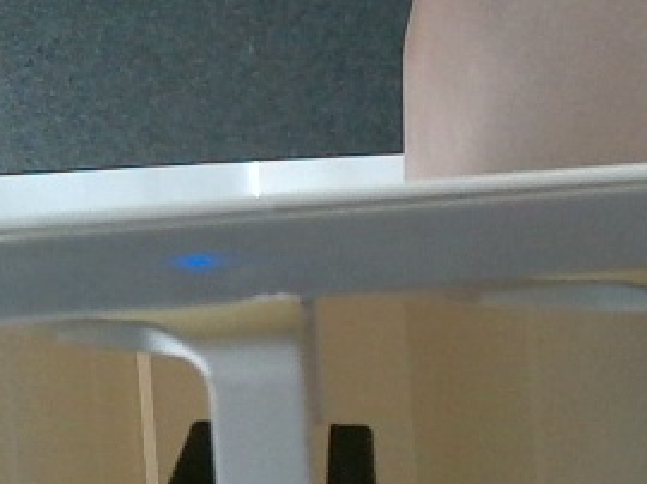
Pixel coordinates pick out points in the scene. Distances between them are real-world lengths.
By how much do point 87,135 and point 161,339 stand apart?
8.493ft

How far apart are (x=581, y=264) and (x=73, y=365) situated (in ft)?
0.541

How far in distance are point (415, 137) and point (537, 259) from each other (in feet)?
1.312

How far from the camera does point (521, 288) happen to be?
0.121 metres

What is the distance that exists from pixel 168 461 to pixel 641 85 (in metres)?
0.171

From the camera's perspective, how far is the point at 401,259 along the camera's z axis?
112mm

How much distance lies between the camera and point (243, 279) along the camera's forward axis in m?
0.110

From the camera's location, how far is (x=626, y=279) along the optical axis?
0.402 feet

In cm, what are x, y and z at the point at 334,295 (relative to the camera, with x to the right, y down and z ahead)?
(0.1, 0.6, 11.2)

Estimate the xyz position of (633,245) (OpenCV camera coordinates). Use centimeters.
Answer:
(3.8, 0.0, 11.5)

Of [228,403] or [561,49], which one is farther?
[561,49]

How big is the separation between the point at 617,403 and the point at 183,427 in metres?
0.132

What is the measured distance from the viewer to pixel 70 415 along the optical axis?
0.790 ft

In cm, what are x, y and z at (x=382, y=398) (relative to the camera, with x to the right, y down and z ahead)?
(1.8, 4.8, 29.5)

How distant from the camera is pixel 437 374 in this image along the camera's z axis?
286 mm

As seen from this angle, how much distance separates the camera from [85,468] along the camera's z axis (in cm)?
24.7

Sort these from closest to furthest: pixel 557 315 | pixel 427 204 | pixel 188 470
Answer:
pixel 427 204 < pixel 188 470 < pixel 557 315

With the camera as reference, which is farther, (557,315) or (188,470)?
(557,315)

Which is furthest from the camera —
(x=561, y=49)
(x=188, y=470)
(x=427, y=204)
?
(x=561, y=49)

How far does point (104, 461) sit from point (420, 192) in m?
0.175

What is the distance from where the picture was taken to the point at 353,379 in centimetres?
29.3

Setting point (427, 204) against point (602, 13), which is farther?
point (602, 13)

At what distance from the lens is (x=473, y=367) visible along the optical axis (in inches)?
10.85
